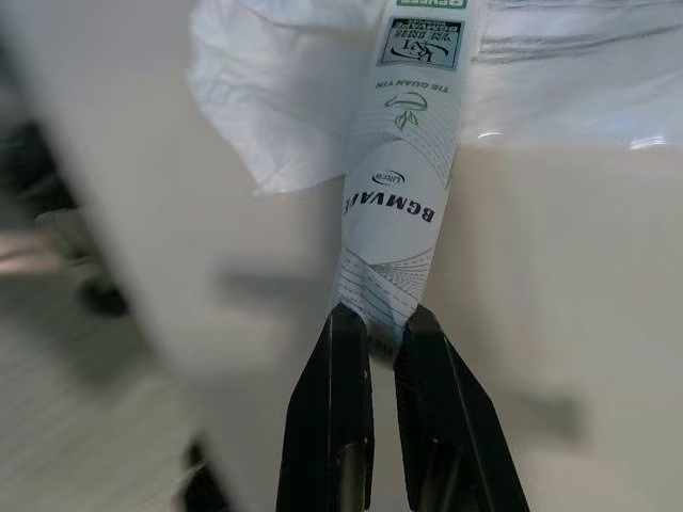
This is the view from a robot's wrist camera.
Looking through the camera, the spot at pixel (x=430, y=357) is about 7.8 cm away.
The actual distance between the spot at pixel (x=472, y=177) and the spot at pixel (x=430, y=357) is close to 7.2 cm.
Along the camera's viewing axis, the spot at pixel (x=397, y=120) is 11.3 cm out.
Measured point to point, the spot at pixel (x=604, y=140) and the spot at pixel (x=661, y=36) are 3.3 cm apart.
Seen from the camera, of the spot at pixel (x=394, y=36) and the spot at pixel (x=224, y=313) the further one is the spot at pixel (x=224, y=313).
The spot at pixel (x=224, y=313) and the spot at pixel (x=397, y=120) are 8.7 cm apart.
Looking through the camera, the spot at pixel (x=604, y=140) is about 12.8 cm away.
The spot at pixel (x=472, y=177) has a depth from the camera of 13.2 cm.
